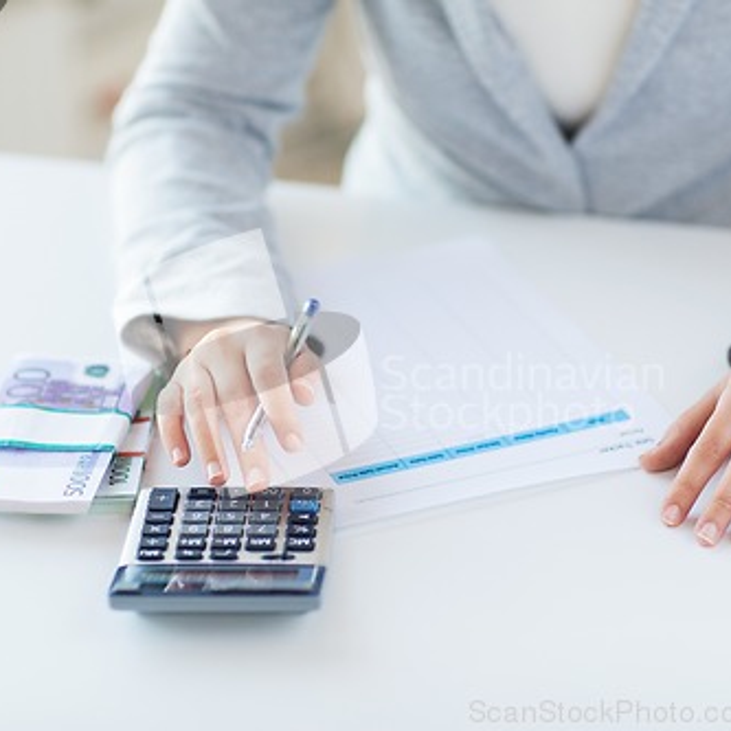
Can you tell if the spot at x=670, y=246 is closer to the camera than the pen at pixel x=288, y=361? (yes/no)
no

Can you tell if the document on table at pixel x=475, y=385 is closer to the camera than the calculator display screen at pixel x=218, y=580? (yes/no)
no

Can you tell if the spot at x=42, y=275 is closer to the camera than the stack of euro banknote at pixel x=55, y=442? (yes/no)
no

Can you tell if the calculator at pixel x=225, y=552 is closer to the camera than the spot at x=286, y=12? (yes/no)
yes

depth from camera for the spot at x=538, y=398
approximately 1.24 m

